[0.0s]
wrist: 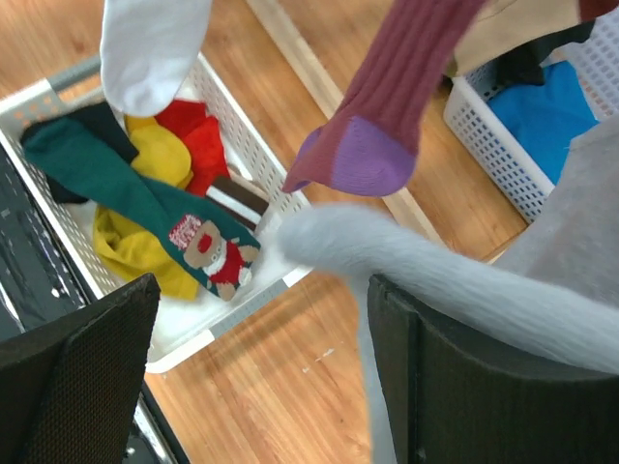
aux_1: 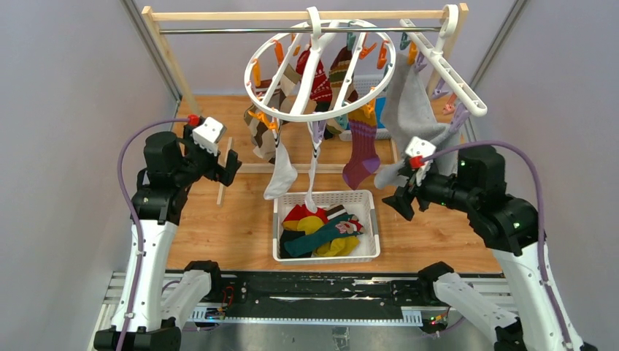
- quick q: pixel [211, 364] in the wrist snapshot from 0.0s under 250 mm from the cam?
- no
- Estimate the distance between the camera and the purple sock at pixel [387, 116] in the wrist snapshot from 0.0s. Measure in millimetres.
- about 199 mm
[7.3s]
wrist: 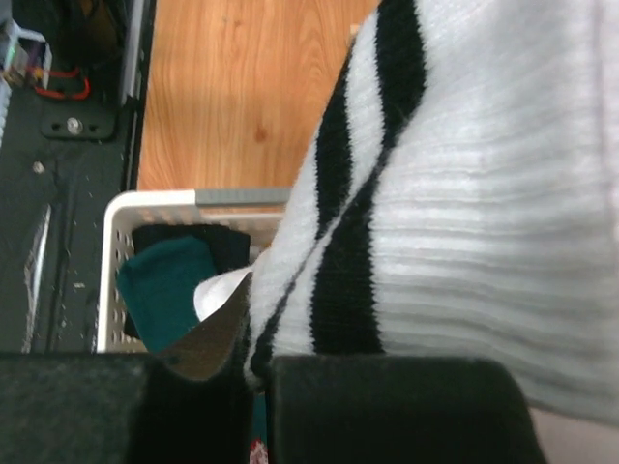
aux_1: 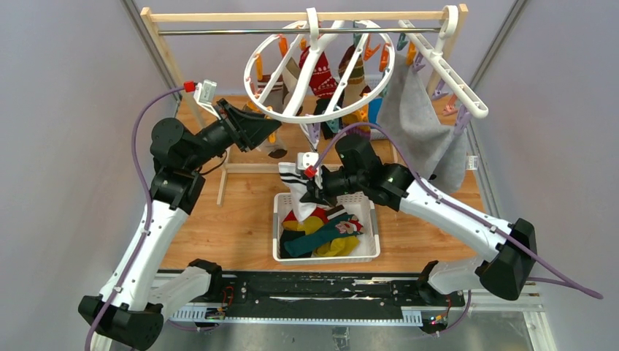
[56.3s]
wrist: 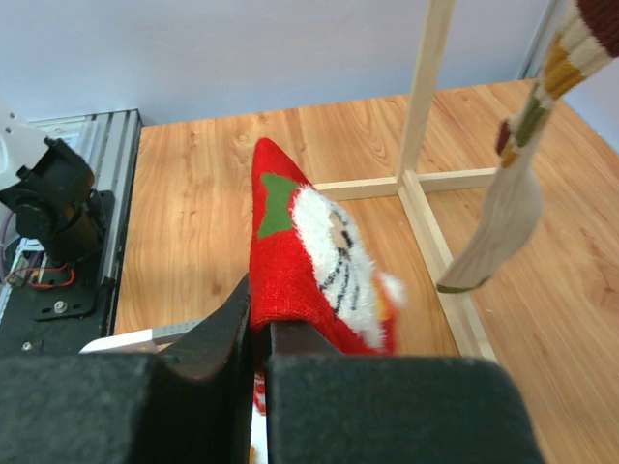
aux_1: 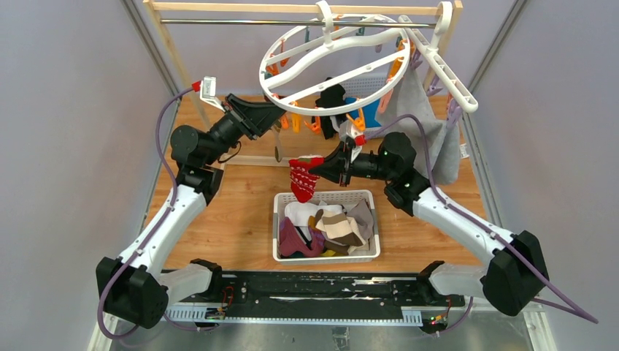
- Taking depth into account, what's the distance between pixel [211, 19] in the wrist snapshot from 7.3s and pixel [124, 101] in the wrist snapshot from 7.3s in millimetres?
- about 128 mm
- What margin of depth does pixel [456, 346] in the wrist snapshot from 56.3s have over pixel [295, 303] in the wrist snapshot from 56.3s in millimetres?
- about 337 mm
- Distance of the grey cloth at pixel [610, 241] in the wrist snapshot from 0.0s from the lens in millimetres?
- about 153 mm
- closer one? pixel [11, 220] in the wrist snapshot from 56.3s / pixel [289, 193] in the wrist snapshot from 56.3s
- pixel [289, 193] in the wrist snapshot from 56.3s
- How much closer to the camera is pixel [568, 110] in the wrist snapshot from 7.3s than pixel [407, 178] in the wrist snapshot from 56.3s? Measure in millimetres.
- 491 mm
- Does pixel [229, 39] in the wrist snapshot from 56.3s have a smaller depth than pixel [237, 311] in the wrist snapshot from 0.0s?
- no
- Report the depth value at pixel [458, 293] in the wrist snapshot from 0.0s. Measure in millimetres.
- about 120 mm
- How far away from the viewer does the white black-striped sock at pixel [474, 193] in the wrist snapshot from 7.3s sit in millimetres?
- about 56 mm
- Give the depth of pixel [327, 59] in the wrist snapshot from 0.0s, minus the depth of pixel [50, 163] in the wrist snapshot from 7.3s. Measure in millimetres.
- 173 mm
